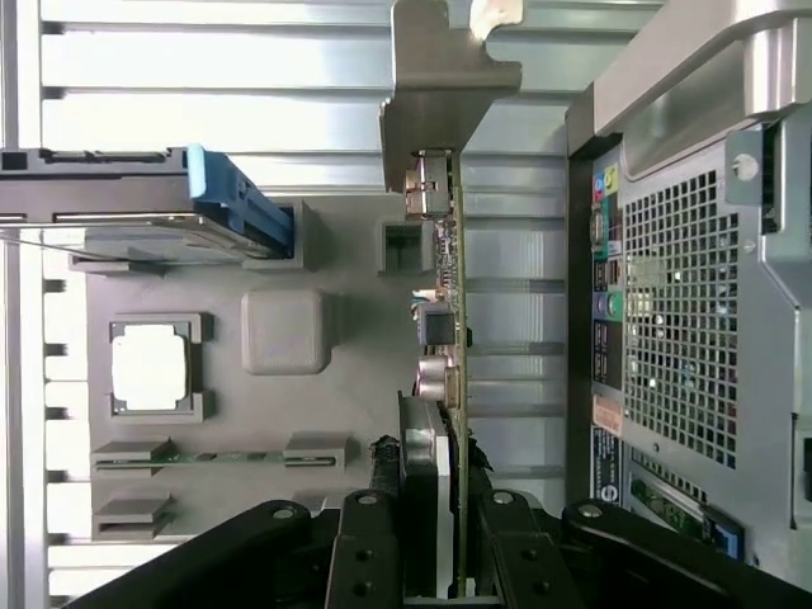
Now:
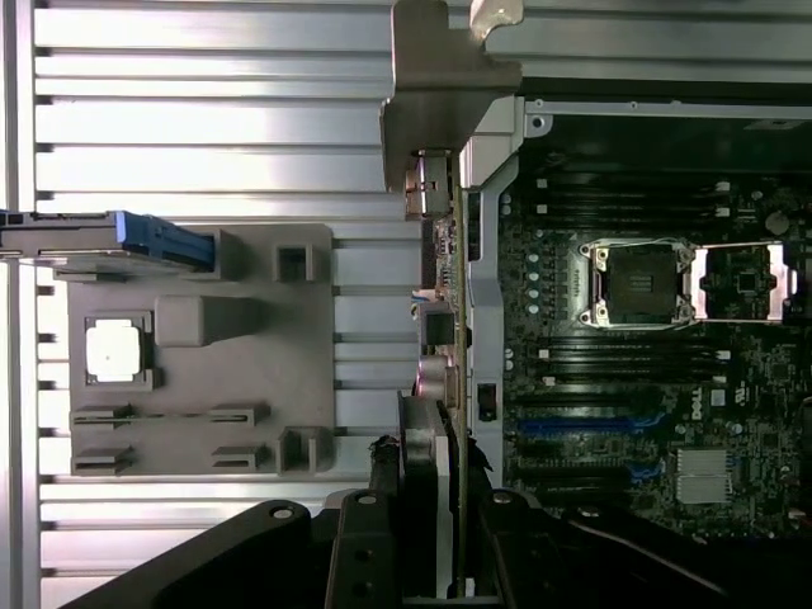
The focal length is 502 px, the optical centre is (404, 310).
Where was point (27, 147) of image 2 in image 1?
[31, 90]
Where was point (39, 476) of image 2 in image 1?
[48, 536]
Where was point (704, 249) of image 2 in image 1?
out of view
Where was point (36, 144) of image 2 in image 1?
[42, 87]
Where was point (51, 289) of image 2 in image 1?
[62, 285]
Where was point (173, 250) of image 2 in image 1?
[253, 222]
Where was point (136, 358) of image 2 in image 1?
[180, 378]
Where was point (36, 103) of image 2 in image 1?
[42, 31]
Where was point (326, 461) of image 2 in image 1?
hidden
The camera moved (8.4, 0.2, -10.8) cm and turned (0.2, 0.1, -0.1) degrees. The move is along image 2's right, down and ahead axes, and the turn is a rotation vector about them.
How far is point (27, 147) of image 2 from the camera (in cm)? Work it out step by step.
In image 1: (31, 90)
Lens distortion: small
With the camera's turn undone = (31, 90) rotated by (-0.2, -0.1, 0.1) degrees = (31, 91)
Parallax in y = 91 − 147 = -56 px
Pixels from centre = 91 − 310 = -219 px
Depth = (focal length × move down − pixels from centre × move ahead) ÷ parallax = (502 × 0.2 − (-219) × (-10.8)) ÷ (-56) = (100.4 − 2365.2) ÷ (-56) = -2264.8 ÷ (-56) = 40.4 cm
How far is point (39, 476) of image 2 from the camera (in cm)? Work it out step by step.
In image 1: (48, 536)
Lens distortion: small
With the camera's turn undone = (48, 536) rotated by (-0.2, -0.1, 0.1) degrees = (46, 538)
Parallax in y = 538 − 476 = 62 px
Pixels from centre = 538 − 310 = 228 px
Depth = (focal length × move down − pixels from centre × move ahead) ÷ parallax = (502 × 0.2 − 228 × (-10.8)) ÷ 62 = (100.4 − (-2462.4)) ÷ 62 = 2562.8 ÷ 62 = 41.3 cm
